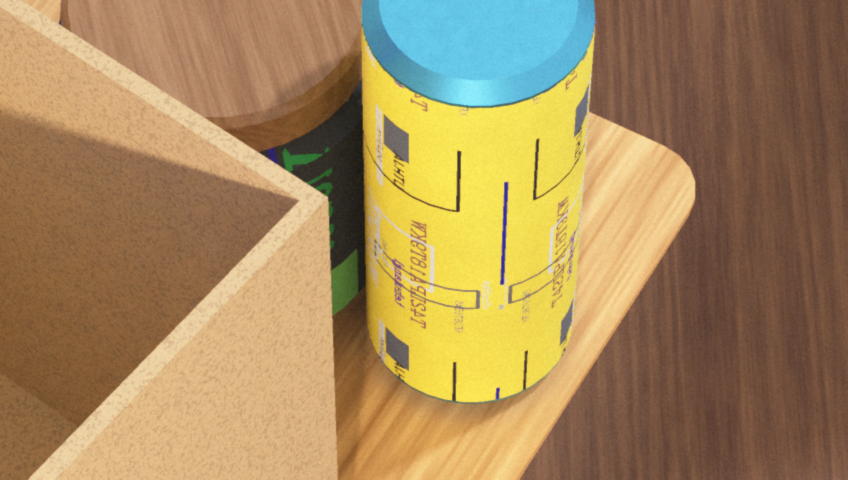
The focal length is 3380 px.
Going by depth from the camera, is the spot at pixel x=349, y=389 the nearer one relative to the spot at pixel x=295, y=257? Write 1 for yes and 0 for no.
0
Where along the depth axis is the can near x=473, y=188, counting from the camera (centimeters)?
Estimated at 77.6 cm.
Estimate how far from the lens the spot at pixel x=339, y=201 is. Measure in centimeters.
It's roughly 82.8 cm from the lens.
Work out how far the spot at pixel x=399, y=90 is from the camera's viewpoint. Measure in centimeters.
Roughly 75.7 cm.
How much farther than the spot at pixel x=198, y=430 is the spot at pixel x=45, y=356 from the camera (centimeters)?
It's 13.7 cm deeper.
